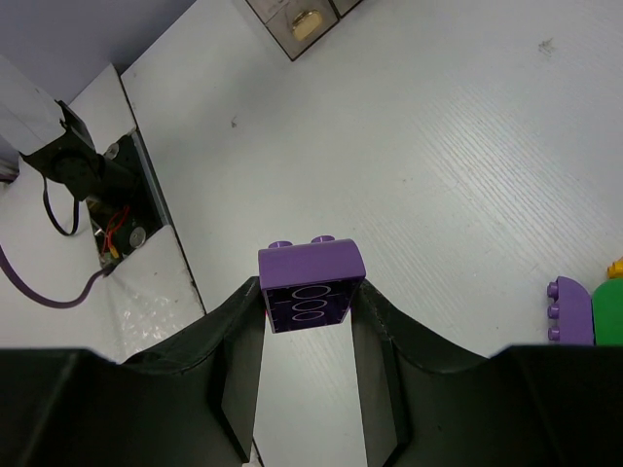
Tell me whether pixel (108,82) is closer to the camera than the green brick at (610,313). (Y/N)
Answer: N.
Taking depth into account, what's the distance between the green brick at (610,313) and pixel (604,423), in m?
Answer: Estimated: 0.285 metres.
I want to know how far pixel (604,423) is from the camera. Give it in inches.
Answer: 1.2 inches.
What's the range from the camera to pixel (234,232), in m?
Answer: Pixel (234,232) sits about 0.452 metres away.
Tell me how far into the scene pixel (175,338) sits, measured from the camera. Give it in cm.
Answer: That's 8.9 centimetres.
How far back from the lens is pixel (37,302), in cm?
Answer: 58.2 centimetres from the camera.
